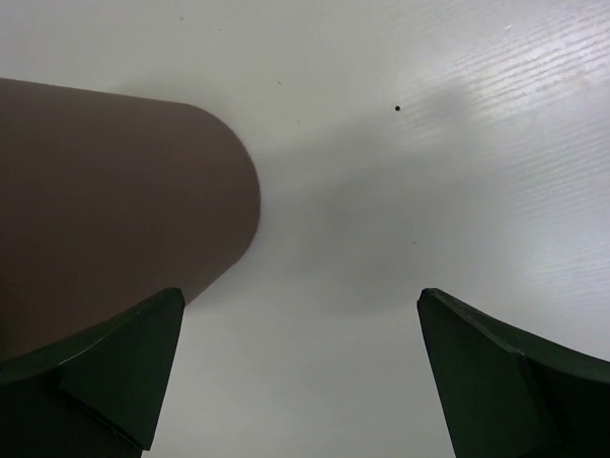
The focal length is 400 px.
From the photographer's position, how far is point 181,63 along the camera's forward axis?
32.8 cm

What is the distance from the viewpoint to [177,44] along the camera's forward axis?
0.325m

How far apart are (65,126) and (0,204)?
57 mm

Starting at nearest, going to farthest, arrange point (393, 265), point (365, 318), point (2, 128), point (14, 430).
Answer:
point (14, 430) < point (2, 128) < point (393, 265) < point (365, 318)

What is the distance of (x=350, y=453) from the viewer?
38.1 cm

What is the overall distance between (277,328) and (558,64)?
0.966 feet

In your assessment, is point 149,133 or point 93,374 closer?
point 93,374

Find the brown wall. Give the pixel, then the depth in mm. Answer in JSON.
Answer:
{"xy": [97, 193], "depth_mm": 173}

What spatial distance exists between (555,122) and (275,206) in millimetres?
209

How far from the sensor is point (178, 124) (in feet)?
0.881

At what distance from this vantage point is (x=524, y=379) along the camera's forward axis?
0.077m

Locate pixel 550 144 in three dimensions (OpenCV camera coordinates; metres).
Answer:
(0.160, -0.055, 0.257)

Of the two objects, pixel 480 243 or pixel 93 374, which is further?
pixel 480 243

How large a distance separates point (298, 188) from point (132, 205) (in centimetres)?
15.6

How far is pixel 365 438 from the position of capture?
370 millimetres

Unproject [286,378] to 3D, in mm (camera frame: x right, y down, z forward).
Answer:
(-18, 145, 382)

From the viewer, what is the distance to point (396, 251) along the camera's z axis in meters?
0.311

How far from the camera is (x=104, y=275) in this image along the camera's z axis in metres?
0.171
